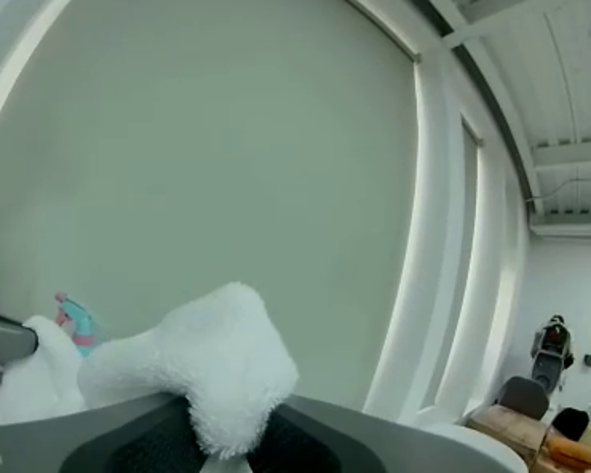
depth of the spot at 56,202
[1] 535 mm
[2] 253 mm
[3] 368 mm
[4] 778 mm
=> [3] 368 mm
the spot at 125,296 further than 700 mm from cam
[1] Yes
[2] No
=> [2] No
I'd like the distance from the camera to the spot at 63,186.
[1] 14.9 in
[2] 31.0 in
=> [1] 14.9 in
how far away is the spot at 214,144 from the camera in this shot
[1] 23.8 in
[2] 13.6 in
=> [1] 23.8 in
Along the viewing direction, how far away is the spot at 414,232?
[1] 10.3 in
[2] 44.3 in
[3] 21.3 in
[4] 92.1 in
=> [2] 44.3 in
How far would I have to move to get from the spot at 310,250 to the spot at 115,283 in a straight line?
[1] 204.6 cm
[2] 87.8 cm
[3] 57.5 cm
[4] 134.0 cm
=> [3] 57.5 cm
